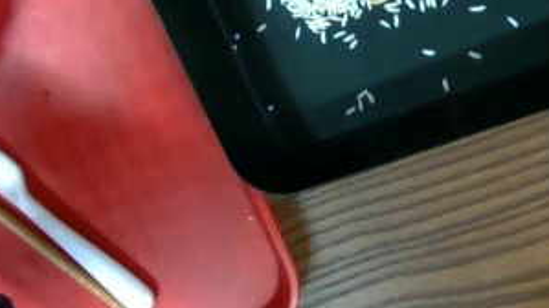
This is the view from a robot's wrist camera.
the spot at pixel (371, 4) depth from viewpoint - 27.7 centimetres.
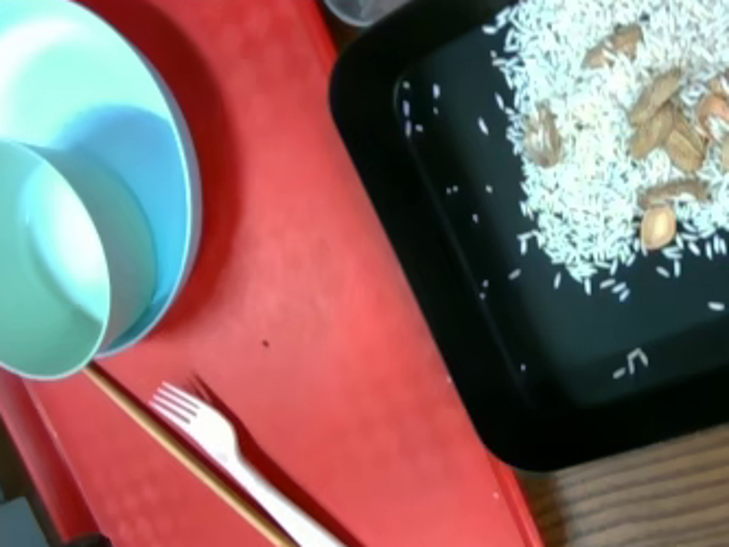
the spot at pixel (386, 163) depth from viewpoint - 30.1 centimetres.
